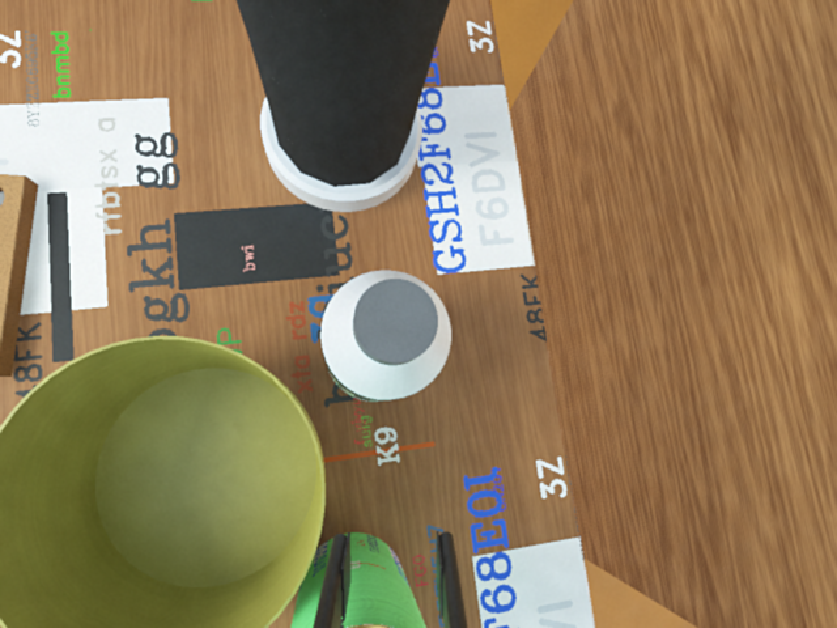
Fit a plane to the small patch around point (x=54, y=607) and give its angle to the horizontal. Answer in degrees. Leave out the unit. 88
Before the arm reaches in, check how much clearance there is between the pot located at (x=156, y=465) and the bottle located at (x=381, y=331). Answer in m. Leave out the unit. 0.018
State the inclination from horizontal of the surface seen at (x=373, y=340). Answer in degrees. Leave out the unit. 0
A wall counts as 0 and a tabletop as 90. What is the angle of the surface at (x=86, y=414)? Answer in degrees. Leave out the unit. 4
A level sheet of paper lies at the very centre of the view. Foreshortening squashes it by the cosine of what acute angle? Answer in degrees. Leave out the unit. 13
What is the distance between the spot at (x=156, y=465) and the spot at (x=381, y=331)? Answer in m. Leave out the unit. 0.160
